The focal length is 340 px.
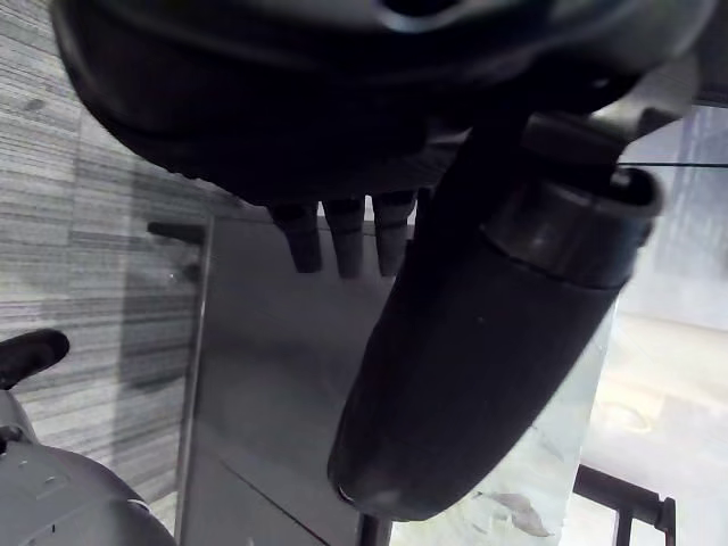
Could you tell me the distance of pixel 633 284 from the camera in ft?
2.177

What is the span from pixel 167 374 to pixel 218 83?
92.0cm

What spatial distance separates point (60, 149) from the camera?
0.557 meters

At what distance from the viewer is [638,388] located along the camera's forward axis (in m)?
0.651

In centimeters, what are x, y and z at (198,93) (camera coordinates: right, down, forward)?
(-2.5, -2.6, 4.7)

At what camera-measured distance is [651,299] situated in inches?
25.47

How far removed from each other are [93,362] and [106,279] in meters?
0.166

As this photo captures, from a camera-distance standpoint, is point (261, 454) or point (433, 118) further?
point (261, 454)

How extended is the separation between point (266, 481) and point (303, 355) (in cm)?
17.9

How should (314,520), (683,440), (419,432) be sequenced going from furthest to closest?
(683,440) > (314,520) > (419,432)

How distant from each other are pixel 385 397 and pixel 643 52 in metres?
0.062

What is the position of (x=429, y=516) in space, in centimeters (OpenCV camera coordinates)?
(1.1, 5.3, 7.9)

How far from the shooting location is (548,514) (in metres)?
0.285

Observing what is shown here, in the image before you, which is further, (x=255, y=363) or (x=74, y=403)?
(x=74, y=403)

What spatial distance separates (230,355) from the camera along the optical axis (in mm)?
503

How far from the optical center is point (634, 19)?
0.038 metres

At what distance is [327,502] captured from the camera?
1.300 ft

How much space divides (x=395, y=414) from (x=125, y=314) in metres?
0.818

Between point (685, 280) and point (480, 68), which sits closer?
point (480, 68)

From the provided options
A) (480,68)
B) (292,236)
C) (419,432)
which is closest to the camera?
(480,68)

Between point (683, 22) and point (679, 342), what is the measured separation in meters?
0.785

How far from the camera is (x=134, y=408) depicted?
2.466 feet

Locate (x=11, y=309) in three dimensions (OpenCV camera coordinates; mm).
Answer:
(-602, 38, 549)
